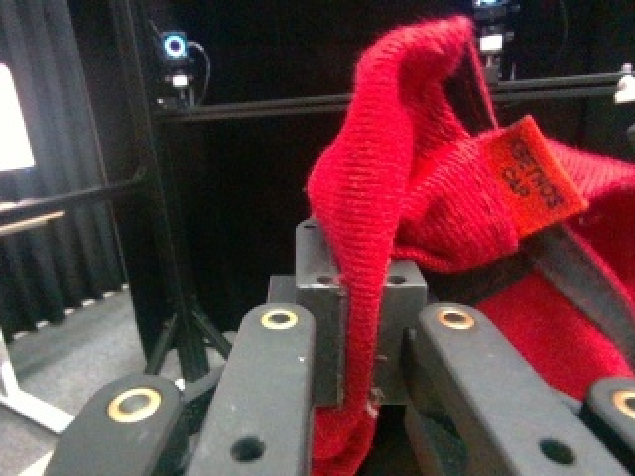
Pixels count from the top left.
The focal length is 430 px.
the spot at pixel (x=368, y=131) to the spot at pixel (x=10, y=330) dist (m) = 2.41
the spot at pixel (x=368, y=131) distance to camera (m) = 0.08
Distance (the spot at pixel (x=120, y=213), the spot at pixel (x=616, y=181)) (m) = 1.44
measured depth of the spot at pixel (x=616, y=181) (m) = 0.10
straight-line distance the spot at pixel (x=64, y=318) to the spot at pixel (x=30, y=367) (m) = 0.43
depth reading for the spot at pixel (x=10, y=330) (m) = 1.95
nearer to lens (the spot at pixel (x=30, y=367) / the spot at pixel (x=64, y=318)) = spot at pixel (x=30, y=367)
